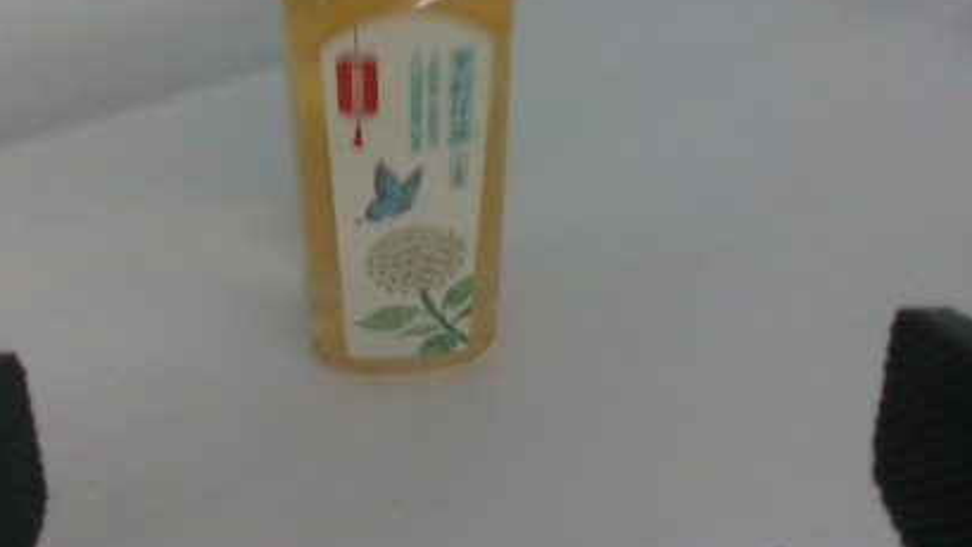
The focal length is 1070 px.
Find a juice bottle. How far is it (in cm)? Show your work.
Pixel: (390, 74)
Edges: (288, 46), (509, 46)
Apparent span = 509 - 288 = 221 px
True span: about 5.7 cm
Distance from the camera = focal length * true span / apparent span = 1070 * 5.7 / 221 = 27.6 cm
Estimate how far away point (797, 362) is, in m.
0.342
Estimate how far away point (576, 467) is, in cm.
31.4
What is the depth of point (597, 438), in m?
0.322
